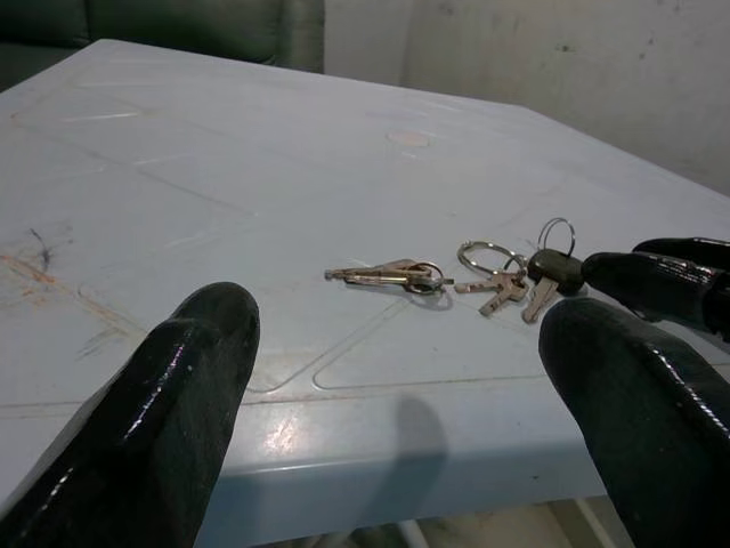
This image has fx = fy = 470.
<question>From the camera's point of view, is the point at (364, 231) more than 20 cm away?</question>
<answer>Yes.</answer>
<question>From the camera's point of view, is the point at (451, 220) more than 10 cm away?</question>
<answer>Yes.</answer>
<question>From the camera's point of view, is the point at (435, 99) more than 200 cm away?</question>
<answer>No.</answer>
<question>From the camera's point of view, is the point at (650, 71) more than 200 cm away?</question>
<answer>No.</answer>
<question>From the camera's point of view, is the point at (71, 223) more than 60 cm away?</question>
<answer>No.</answer>
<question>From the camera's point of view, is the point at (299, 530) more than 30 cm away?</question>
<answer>No.</answer>
